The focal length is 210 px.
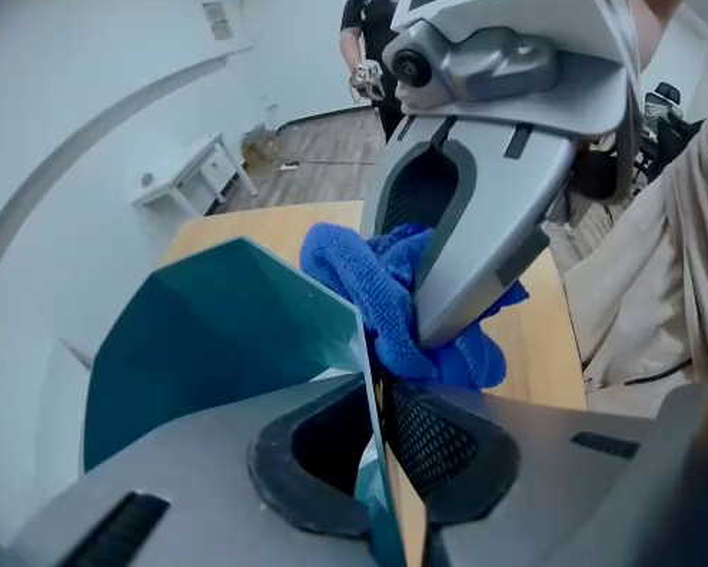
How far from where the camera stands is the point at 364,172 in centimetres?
198.5

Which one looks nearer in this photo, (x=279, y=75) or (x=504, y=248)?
(x=504, y=248)

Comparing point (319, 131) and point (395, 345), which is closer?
point (395, 345)

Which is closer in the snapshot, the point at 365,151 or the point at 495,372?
the point at 495,372

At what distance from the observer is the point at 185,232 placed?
0.717 meters

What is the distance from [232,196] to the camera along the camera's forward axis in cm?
232.2

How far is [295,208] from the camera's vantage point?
0.616 meters

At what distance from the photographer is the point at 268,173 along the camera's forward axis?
7.894 feet

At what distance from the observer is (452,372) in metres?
0.115

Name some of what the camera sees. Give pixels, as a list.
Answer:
- bin (203, 348)

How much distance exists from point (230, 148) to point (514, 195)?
3341 mm

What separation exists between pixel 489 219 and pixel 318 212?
0.552 m

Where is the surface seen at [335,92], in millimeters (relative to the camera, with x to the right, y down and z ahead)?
(-367, -3001, 2715)

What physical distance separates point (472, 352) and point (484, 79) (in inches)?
5.74

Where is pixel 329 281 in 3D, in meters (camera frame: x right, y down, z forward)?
(-0.013, -0.001, 0.119)

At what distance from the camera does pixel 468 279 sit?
0.286 feet

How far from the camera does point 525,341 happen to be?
0.308 metres

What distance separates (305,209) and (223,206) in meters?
2.242
